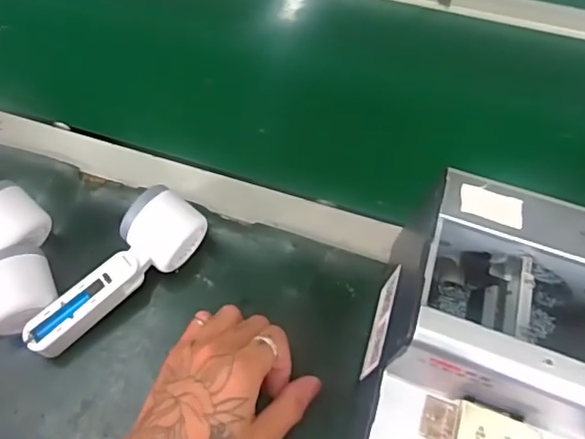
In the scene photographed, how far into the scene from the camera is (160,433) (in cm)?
38.6

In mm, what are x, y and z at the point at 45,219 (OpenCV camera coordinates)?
(-215, 0, 462)

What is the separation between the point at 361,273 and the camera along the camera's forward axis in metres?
0.505

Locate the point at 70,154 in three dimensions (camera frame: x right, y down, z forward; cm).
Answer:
(-22.1, -6.4, 52.7)

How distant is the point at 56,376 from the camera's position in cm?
45.3

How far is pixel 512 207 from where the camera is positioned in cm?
38.0

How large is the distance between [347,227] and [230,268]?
11.3 cm

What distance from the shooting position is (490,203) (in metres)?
0.380

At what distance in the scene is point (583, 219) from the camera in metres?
0.383

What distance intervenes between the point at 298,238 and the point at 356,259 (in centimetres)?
5.2

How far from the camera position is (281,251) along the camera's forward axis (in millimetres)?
514

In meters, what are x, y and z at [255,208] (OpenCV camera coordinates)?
(-0.038, -0.012, 0.531)

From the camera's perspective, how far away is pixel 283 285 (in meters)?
0.501

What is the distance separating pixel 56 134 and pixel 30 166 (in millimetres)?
48

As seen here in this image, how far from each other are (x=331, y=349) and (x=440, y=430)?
0.117 meters

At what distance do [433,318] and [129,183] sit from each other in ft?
1.016

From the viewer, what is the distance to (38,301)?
0.423 m
